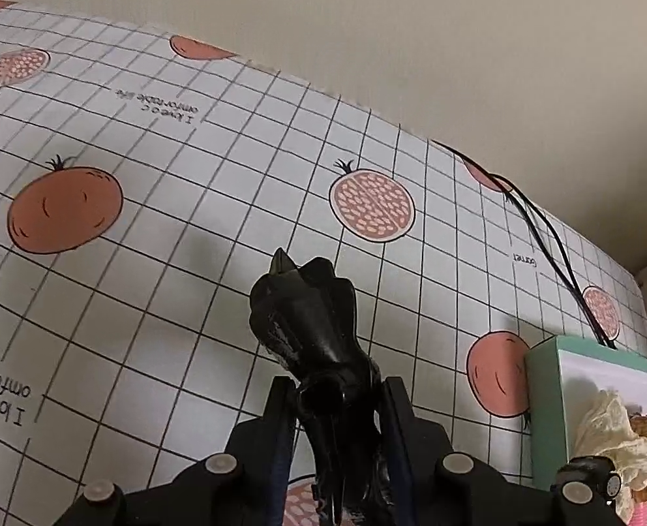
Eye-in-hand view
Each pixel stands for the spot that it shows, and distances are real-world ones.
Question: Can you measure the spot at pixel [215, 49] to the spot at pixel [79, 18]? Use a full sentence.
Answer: The spot at pixel [215, 49] and the spot at pixel [79, 18] sit about 6.1 inches from each other.

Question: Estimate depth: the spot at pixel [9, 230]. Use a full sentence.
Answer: The spot at pixel [9, 230] sits 6.7 inches from the camera.

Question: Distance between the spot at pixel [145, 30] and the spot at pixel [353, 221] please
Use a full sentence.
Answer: Going straight from the spot at pixel [145, 30] to the spot at pixel [353, 221] covers 10.6 inches.

